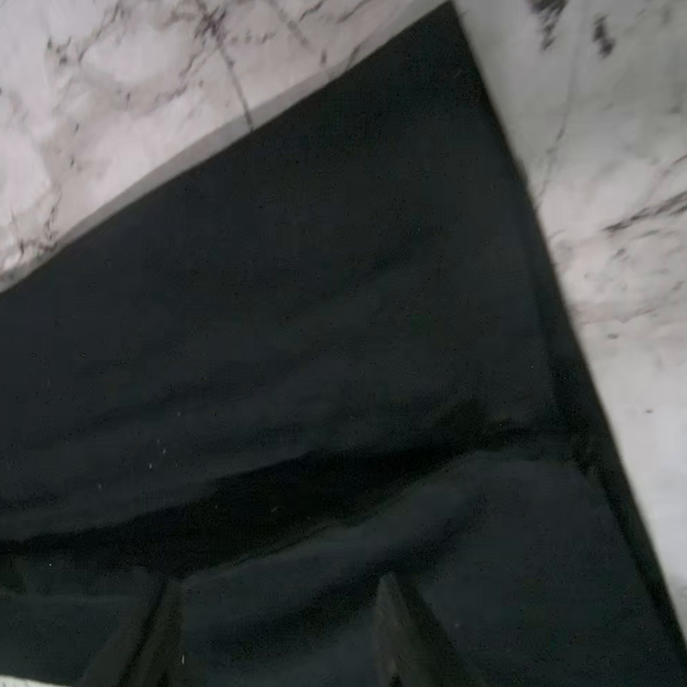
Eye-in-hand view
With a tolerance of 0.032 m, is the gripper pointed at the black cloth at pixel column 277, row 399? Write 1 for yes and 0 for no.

1

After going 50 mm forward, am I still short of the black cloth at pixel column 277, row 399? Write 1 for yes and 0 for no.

1

